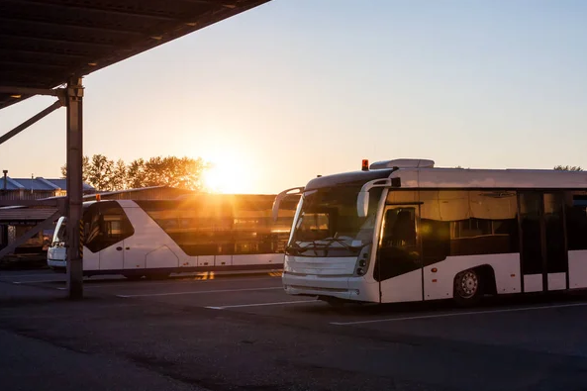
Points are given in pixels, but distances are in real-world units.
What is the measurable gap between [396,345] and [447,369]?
2054 millimetres

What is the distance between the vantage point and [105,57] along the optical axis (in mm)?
19676

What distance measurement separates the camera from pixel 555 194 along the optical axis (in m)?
19.2

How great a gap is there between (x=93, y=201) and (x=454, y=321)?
62.1 feet

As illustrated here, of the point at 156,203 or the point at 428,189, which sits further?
the point at 156,203

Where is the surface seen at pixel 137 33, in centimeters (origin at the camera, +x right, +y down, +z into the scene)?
(-309, -321, 1753)

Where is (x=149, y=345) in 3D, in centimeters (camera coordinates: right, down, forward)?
(-197, 207, 1221)

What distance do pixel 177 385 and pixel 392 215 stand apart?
830 cm

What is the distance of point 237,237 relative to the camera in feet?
107

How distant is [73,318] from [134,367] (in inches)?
260

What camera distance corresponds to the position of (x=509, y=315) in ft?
52.4

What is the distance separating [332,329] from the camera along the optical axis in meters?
14.1

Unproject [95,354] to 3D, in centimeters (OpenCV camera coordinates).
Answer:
(-254, 204, 1138)

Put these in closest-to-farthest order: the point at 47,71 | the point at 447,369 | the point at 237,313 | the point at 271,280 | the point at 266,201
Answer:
the point at 447,369
the point at 237,313
the point at 47,71
the point at 271,280
the point at 266,201

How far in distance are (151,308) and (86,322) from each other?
280 centimetres

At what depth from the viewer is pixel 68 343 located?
1256 centimetres

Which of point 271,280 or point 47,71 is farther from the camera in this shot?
point 271,280

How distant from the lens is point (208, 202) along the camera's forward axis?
3272 cm

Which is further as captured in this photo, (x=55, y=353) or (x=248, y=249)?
(x=248, y=249)

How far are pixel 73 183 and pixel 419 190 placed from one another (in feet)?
29.1

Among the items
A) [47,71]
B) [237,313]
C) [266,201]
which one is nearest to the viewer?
[237,313]

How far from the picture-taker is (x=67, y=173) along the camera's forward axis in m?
21.5

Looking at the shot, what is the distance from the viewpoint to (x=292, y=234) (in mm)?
17734
